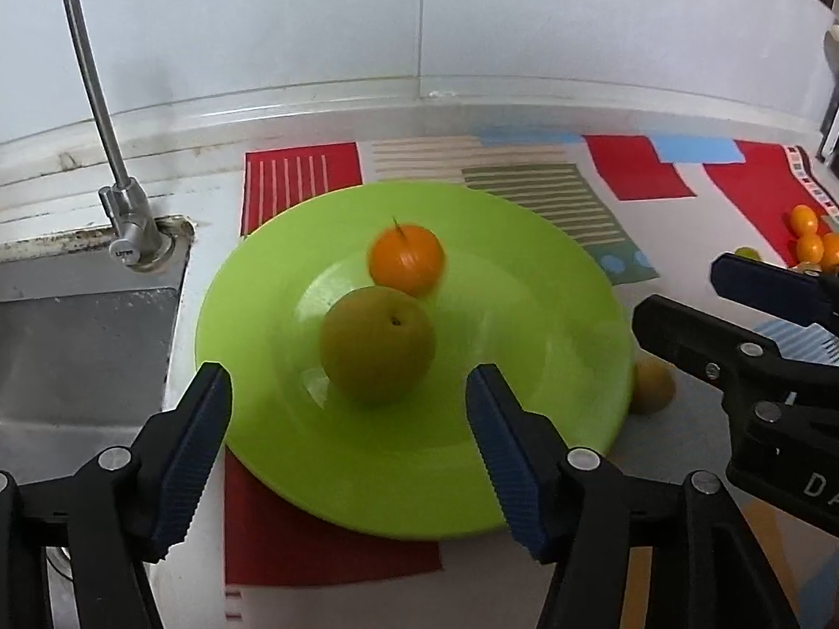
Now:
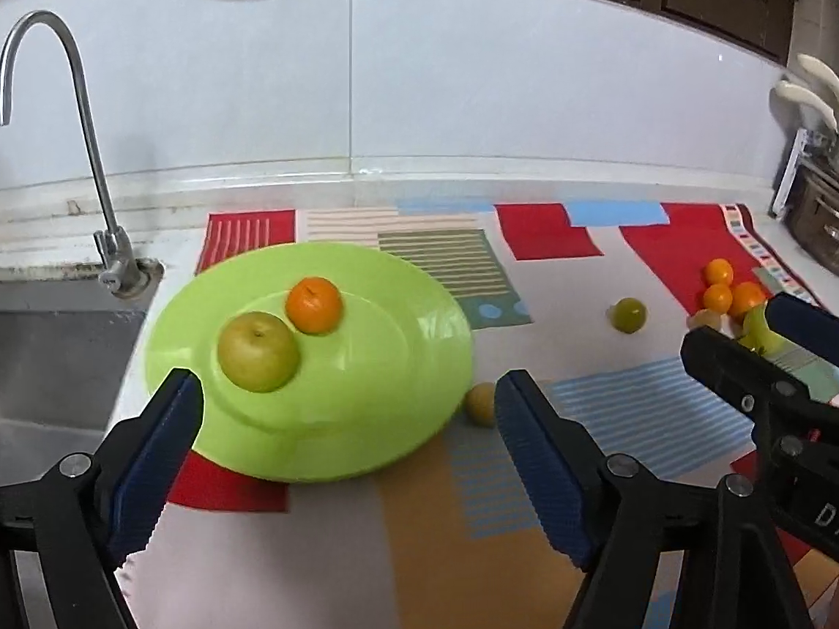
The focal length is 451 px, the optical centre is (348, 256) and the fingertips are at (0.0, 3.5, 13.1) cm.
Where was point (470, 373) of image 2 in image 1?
[629, 346]
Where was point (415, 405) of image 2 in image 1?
[569, 393]
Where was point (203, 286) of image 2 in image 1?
[257, 249]
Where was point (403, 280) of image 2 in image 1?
[517, 226]
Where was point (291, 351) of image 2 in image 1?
[426, 337]
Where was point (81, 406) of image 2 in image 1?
[100, 403]
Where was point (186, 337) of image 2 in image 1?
[245, 322]
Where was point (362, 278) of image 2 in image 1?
[462, 226]
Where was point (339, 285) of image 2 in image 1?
[437, 235]
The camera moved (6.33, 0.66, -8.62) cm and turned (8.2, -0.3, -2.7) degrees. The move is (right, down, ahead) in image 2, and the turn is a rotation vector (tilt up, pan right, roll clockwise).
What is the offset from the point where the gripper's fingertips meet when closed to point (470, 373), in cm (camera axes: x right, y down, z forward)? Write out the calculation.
Same point in image 1: (629, 346)
Lens distortion: too large to triangulate
Depth ≈ 26.9 cm
Right of the camera ≈ 7.6 cm
Down from the camera ≈ 7.3 cm
From the fingertips = (right, down, depth) - fingertips = (7.6, 7.3, 26.9) - (0.0, 3.5, 13.1) = (7.6, 3.8, 13.8) cm
Between the fingers? no
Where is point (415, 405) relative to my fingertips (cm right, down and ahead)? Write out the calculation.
Same point in image 1: (569, 393)
Lens distortion: too large to triangulate
Depth ≈ 25.8 cm
Right of the camera ≈ 4.0 cm
Down from the camera ≈ 8.9 cm
From the fingertips = (right, down, depth) - fingertips = (4.0, 8.9, 25.8) - (0.0, 3.5, 13.1) = (4.0, 5.4, 12.7) cm
Between the fingers? no
